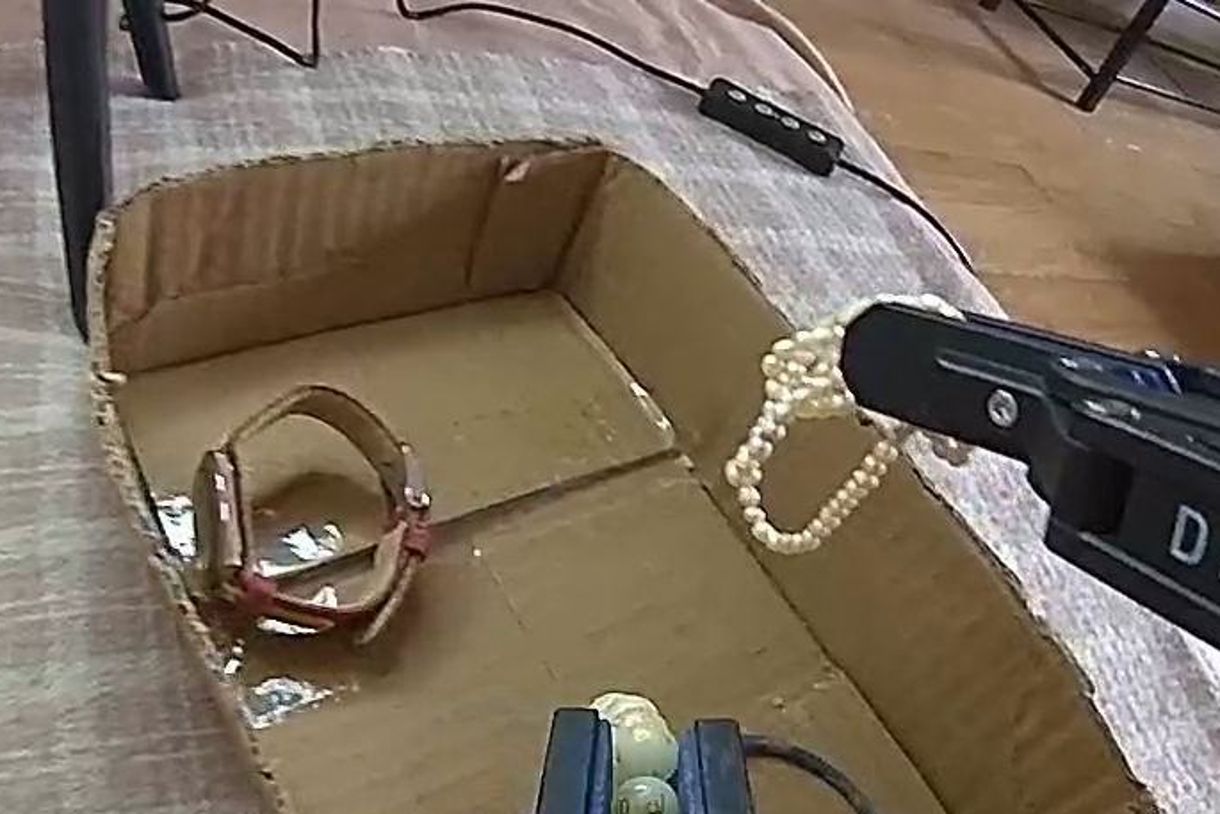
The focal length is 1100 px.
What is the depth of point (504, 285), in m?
0.35
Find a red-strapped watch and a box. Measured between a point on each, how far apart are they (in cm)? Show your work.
Red-strapped watch: pixel (232, 577), depth: about 23.7 cm
Box: pixel (538, 321), depth: about 35.5 cm
Offset in the image plane: about 9.4 cm
Depth offset = 35.5 - 23.7 = 11.8 cm
Distance = sqrt(offset in the image plane^2 + depth offset^2) = sqrt(9.4^2 + 11.8^2) = 15.1 cm
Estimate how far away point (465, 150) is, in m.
0.31
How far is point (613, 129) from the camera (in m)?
0.46
